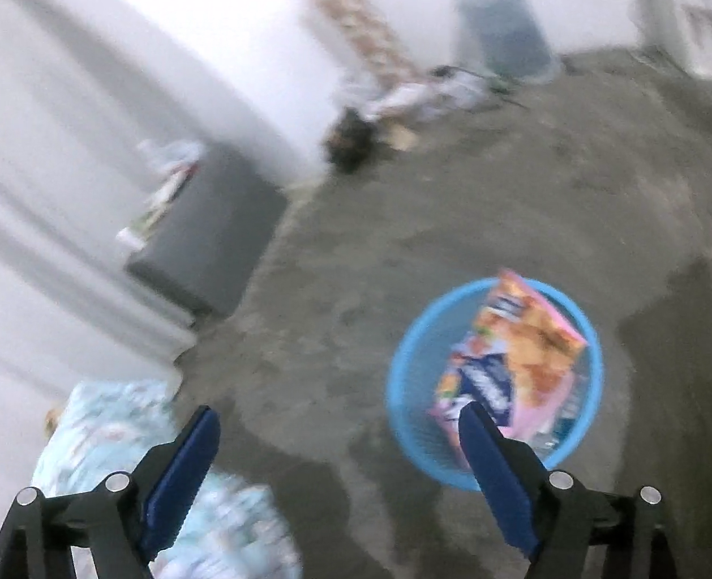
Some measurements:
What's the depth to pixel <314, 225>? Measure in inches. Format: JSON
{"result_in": 47.5}
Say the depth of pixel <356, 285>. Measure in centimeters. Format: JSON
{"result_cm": 89.1}
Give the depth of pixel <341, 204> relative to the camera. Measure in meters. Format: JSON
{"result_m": 1.179}
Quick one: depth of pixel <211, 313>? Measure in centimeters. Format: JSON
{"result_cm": 122.2}
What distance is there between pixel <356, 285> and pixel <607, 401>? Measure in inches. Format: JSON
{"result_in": 25.2}
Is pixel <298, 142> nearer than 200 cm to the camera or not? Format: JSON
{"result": true}
